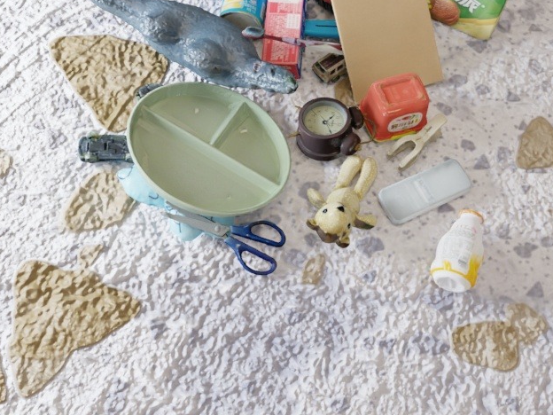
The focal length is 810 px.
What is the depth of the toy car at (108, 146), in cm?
112.4
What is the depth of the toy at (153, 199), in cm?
109.8
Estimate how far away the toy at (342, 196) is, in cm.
111.1
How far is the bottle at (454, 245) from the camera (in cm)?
109.1
